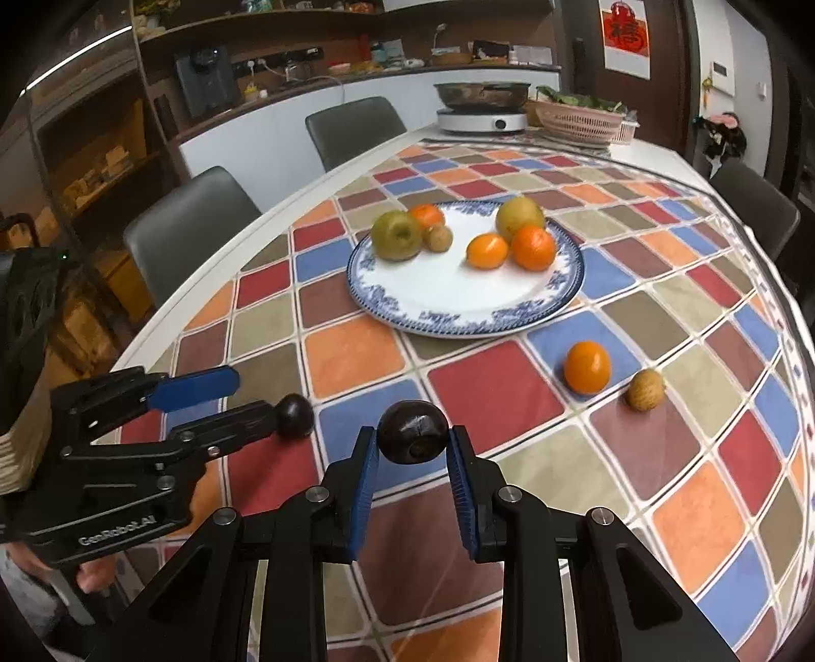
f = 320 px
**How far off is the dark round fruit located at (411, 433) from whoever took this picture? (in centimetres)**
11.0

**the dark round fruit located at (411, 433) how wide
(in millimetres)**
26

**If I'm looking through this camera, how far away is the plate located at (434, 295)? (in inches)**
9.9

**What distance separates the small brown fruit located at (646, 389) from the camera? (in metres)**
0.148

